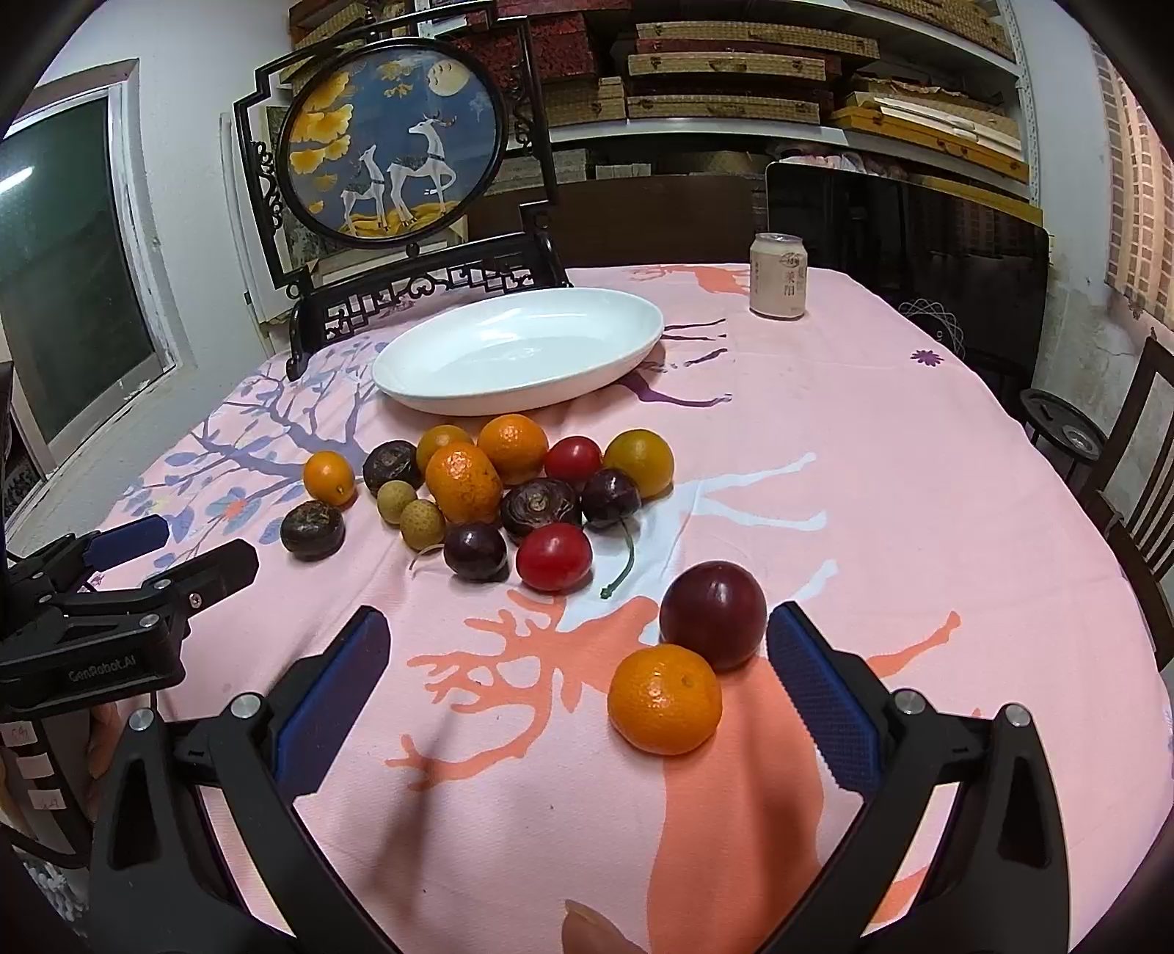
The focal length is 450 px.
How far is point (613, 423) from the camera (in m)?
0.30
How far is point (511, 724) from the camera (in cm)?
14.7
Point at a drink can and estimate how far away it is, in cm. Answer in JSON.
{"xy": [776, 256], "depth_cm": 39.8}
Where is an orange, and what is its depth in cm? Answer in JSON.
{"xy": [666, 693], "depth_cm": 12.6}
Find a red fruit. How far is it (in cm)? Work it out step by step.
Position in the image: (556, 555)
Opposite edges: (516, 567), (590, 548)
Span in pixels = √((590 − 516)² + (567 − 548)²) = 76 px
Real span ≈ 3.3 cm
Depth = focal length × real span / span in pixels = 450 × 3.3 / 76 = 19.5 cm
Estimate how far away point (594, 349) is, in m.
0.40
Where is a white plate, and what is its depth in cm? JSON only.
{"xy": [544, 346], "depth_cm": 41.9}
